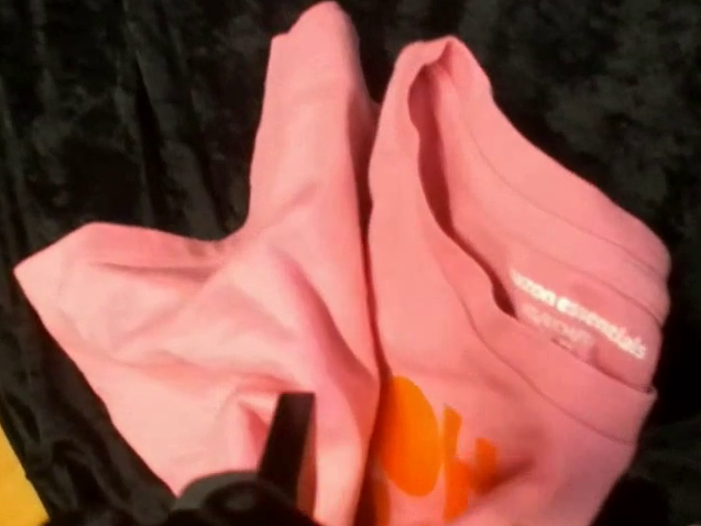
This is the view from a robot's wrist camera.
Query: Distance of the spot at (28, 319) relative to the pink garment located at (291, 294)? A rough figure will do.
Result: ~18 cm
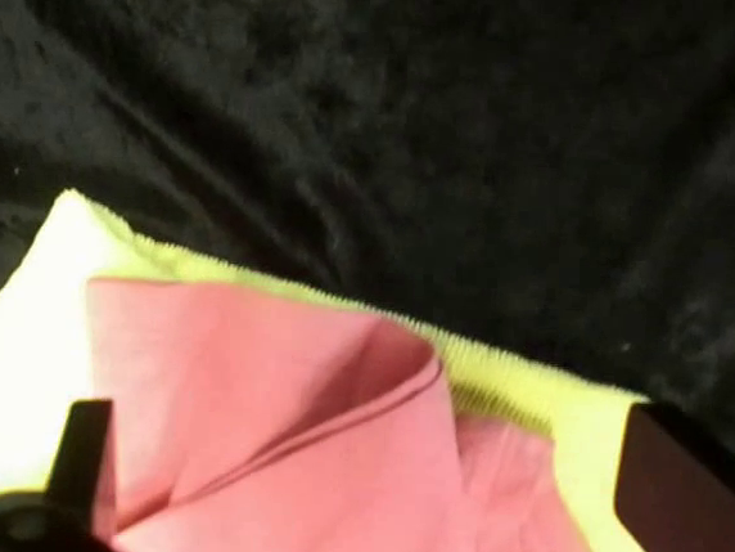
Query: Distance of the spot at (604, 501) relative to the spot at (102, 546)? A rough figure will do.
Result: ~22 cm
